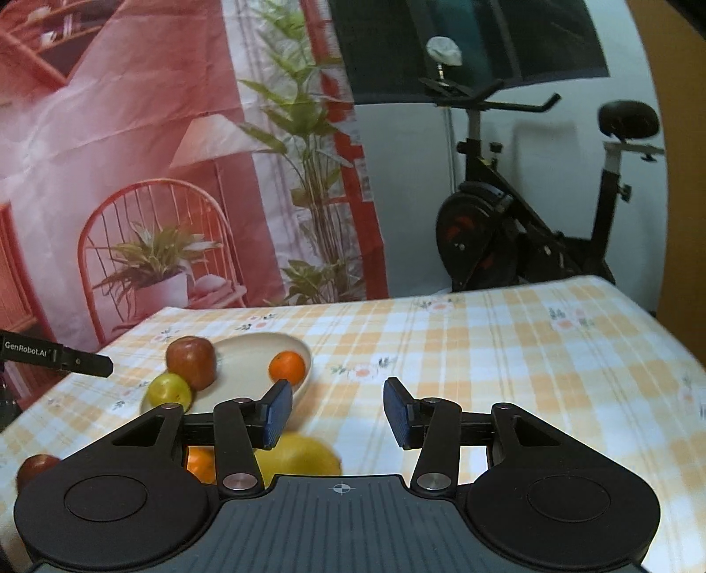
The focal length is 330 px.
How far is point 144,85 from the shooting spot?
1.892 ft

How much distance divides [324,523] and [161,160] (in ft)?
2.792

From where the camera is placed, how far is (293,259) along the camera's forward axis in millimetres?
950

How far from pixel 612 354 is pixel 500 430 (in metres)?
0.284

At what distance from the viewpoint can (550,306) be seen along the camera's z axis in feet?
1.184

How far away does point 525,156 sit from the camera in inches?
45.37

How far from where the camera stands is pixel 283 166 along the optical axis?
0.865 meters

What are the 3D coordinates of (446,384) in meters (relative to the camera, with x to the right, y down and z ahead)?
(0.099, 0.070, 0.284)

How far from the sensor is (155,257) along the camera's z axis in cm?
71.5

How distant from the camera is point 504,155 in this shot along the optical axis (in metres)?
1.259

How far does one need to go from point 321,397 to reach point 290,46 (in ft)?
3.297

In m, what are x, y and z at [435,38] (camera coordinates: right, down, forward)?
(0.519, -1.426, 1.247)

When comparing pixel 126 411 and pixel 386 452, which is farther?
pixel 126 411

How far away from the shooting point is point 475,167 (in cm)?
113.1

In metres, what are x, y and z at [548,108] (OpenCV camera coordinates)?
(0.804, -0.761, 0.890)

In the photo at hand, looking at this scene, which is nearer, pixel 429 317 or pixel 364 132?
pixel 429 317

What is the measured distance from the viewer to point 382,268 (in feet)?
3.754

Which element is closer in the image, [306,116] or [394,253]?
[306,116]

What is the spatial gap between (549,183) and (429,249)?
68.9 cm

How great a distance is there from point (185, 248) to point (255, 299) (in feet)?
0.807

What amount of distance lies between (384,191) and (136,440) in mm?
1547

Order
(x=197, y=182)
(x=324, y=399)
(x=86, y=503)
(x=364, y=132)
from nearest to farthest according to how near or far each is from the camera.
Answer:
(x=86, y=503) < (x=324, y=399) < (x=197, y=182) < (x=364, y=132)

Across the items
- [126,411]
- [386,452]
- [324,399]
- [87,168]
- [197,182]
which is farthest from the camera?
[197,182]
